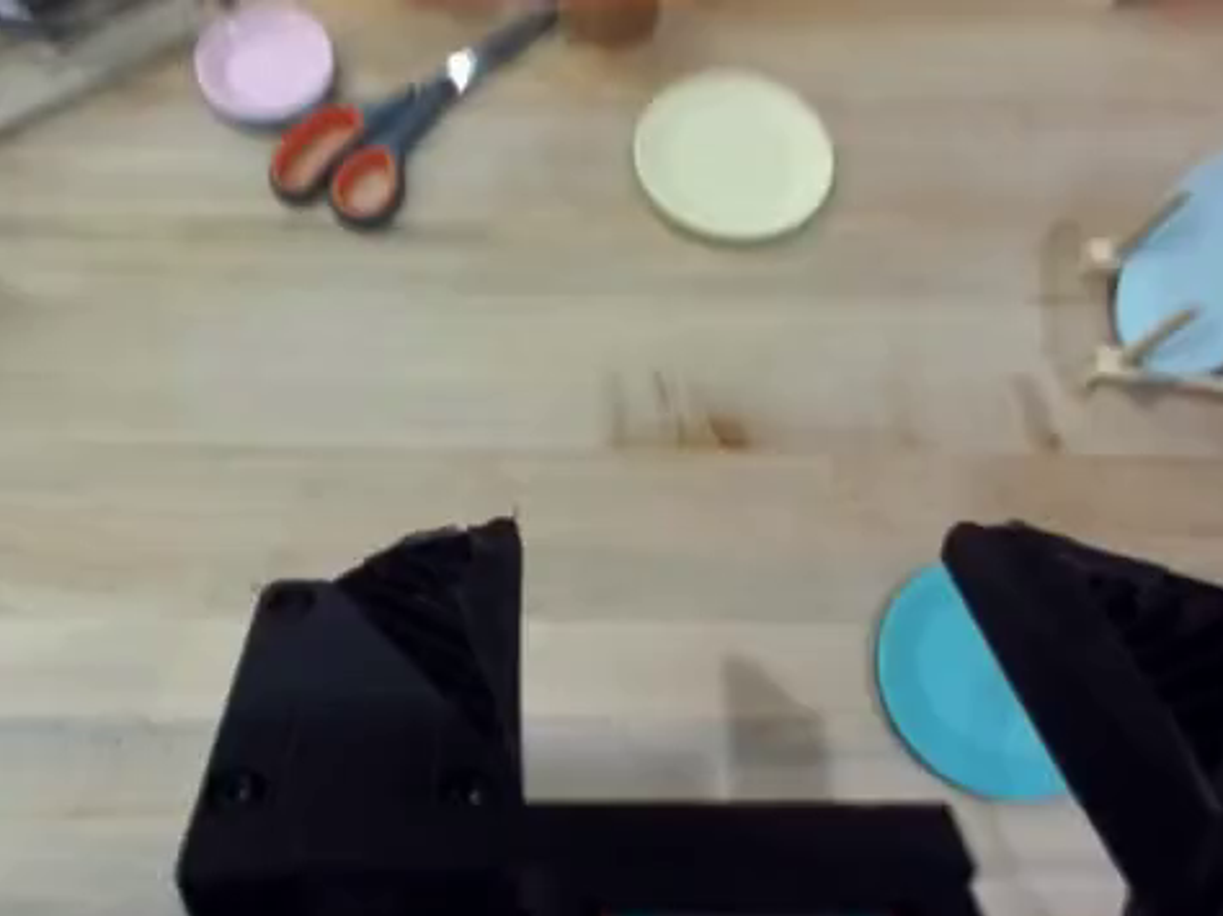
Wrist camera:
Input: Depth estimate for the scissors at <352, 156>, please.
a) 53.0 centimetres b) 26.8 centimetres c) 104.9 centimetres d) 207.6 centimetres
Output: a) 53.0 centimetres
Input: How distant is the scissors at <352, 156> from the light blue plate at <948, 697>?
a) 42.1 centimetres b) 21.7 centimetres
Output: a) 42.1 centimetres
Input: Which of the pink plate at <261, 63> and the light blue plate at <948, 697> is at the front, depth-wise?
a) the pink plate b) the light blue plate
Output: b) the light blue plate
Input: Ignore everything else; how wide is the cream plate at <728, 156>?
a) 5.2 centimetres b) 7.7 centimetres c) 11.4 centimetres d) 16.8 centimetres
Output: c) 11.4 centimetres
